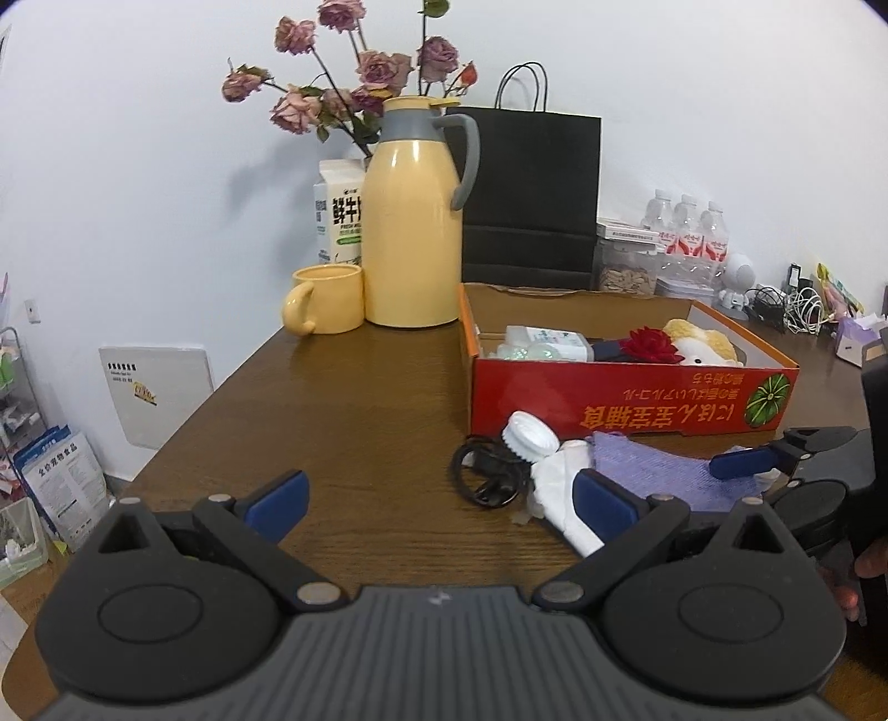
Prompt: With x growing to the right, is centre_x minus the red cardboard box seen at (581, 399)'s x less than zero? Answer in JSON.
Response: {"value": "yes"}

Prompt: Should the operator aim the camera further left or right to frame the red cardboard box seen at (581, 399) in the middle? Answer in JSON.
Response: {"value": "right"}

